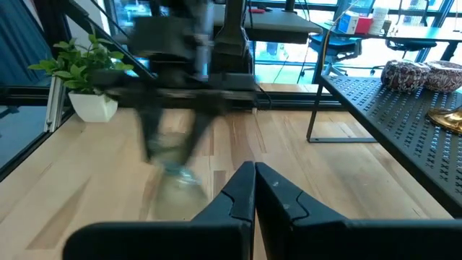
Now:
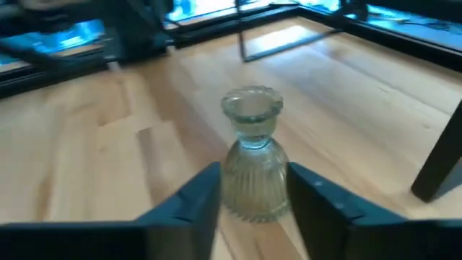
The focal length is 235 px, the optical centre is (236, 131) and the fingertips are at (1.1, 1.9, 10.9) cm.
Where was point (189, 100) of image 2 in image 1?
[257, 160]
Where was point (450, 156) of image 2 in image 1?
out of view
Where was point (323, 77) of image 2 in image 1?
[368, 179]
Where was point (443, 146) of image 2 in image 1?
out of view
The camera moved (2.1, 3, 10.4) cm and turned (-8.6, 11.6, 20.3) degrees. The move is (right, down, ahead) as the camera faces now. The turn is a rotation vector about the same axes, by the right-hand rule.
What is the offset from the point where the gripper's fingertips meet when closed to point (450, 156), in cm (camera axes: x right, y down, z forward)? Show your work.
Same point in image 1: out of view, so can't triangulate
Depth by eye: about 14.9 cm
Right of the camera = (x - centre x) * depth / focal length = (450 - 236) * 14.9 / 235 = 13.6 cm
Down from the camera = (y - centre y) * depth / focal length = (156 - 131) * 14.9 / 235 = 1.6 cm
From the fingertips = (right, down, depth) - fingertips = (13.6, 1.6, 14.9) - (1.1, 1.9, 10.9) = (12.5, -0.3, 4.0) cm
Would closing now pinch that exact spot? no
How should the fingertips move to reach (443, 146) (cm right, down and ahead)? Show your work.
Same point in image 1: out of view, so can't triangulate
Depth by eye: about 15.1 cm
Right of the camera: about 13.5 cm
Down from the camera: about 1.0 cm
From the fingertips = (right, down, depth) - fingertips = (13.5, 1.0, 15.1) - (1.1, 1.9, 10.9) = (12.4, -0.9, 4.2) cm
Would closing now pinch that exact spot? no
